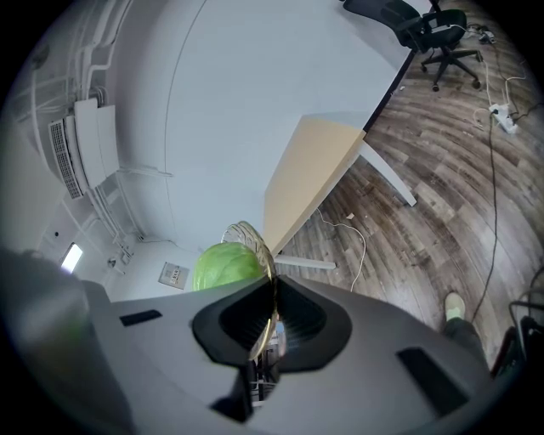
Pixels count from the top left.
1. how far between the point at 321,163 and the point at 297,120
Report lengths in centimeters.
~85.5 cm
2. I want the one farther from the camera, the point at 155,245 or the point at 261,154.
the point at 155,245
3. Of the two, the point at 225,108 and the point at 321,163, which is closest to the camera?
the point at 321,163
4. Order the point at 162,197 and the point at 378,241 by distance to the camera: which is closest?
the point at 378,241
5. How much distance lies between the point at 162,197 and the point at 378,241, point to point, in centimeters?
~272.7 cm
